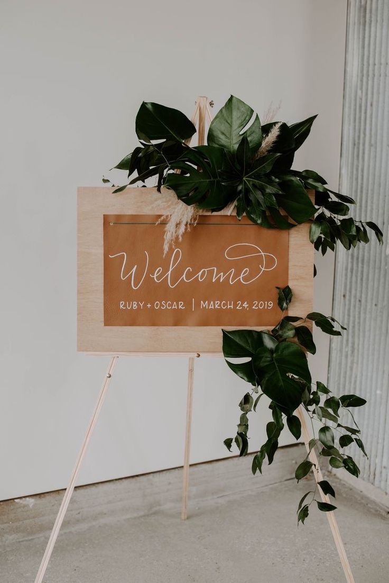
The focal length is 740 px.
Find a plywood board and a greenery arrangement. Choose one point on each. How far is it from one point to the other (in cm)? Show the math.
Plywood board: at (178, 331), depth ≈ 229.9 cm
Greenery arrangement: at (266, 203), depth ≈ 221.0 cm
Gap in the image plane ≈ 46.7 cm
Depth gap = 229.9 − 221.0 = 8.9 cm
Straight-line distance = √(gap in the image plane² + depth gap²) = √(46.7² + 8.9²) = 47.5 cm
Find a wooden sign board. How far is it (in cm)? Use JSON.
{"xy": [181, 276], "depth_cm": 229.1}
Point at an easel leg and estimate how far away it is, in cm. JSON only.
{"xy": [187, 439], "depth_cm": 281.3}
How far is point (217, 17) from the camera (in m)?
2.92
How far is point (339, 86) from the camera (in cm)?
318.7
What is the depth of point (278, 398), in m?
2.15
